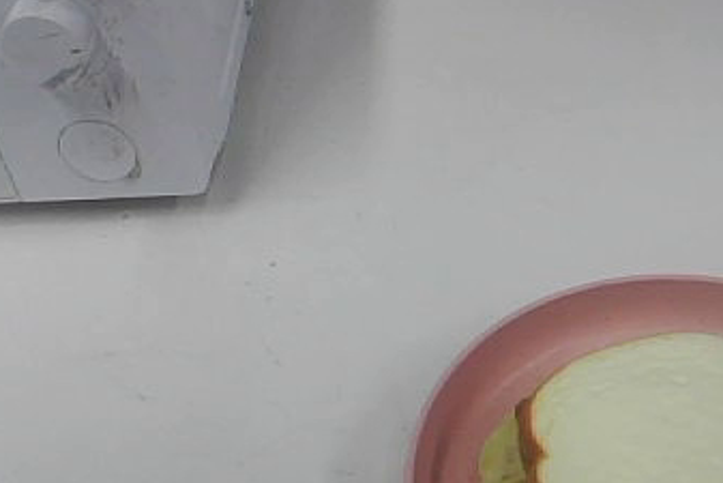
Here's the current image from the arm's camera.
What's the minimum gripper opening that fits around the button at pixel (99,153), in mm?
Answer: About 35 millimeters.
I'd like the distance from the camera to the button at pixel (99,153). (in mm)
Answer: About 506 millimeters.
